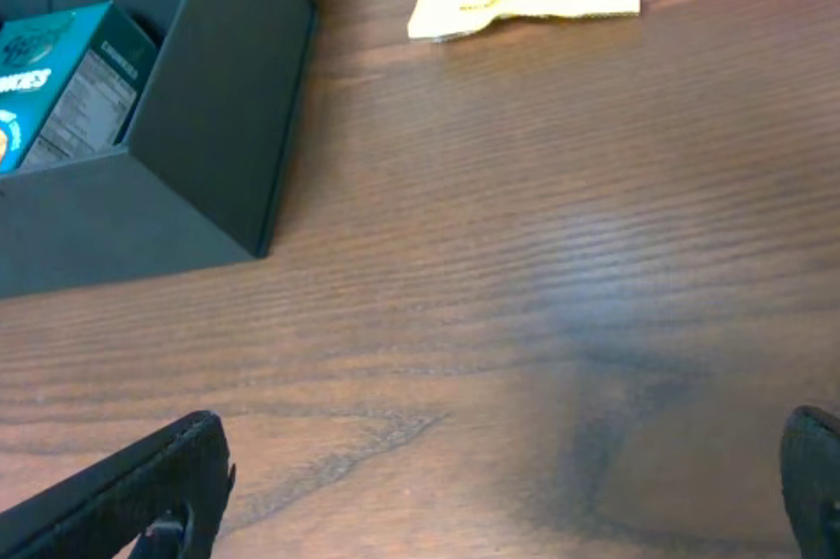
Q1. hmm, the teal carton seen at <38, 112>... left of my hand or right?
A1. Pretty sure it's left.

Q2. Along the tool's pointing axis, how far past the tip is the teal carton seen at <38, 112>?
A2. Still 211 millimetres.

